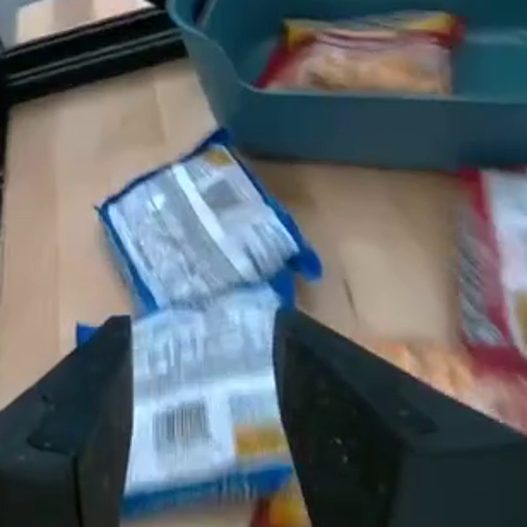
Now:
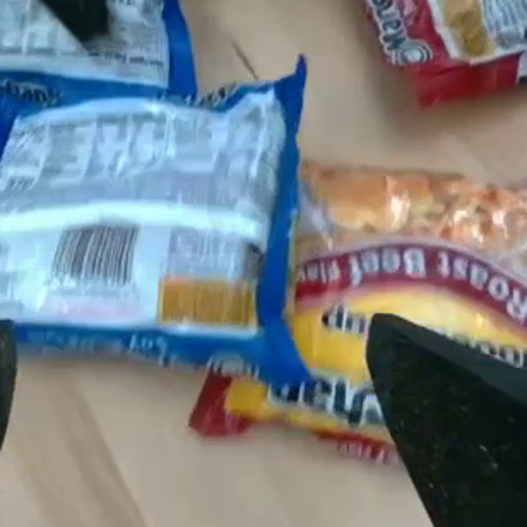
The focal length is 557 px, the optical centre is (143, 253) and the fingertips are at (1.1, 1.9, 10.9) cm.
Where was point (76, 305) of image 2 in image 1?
[177, 468]
